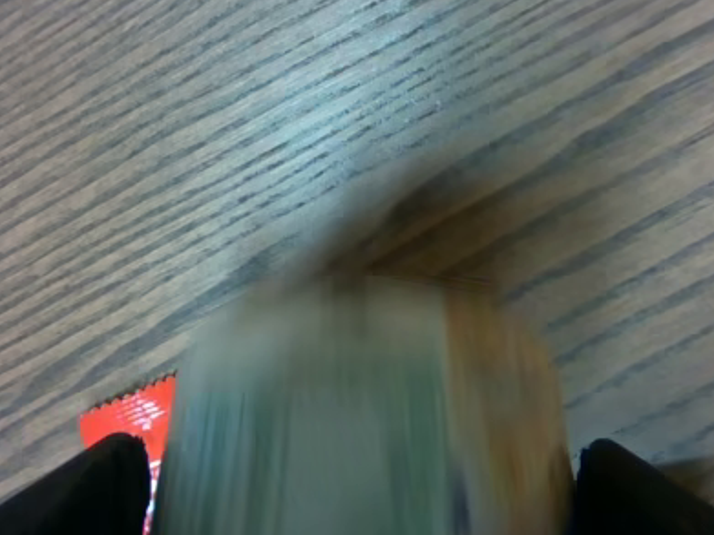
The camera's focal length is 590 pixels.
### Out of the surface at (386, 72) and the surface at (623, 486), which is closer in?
The surface at (623, 486).

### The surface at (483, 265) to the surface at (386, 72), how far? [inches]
Approx. 2.0 inches.

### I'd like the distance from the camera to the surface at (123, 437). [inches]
Approx. 3.6 inches.

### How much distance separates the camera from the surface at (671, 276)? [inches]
Approx. 5.2 inches.

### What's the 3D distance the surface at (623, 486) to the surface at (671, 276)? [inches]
Approx. 2.8 inches.

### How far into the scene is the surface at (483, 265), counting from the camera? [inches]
Approx. 5.4 inches.

